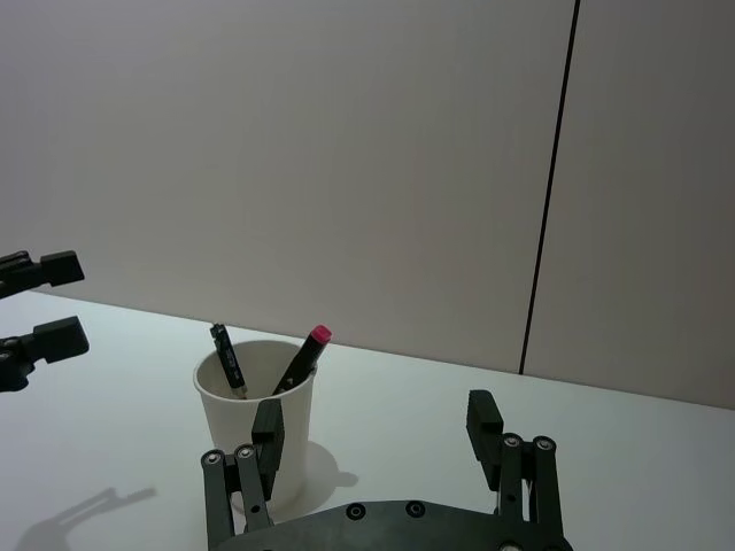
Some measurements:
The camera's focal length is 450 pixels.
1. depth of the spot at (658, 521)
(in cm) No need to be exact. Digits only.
35
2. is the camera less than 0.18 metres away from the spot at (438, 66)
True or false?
False
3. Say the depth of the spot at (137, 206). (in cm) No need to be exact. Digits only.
62
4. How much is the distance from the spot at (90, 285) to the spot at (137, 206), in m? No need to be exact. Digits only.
0.18
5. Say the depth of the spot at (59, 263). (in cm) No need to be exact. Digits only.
28
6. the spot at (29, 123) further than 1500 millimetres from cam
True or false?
False
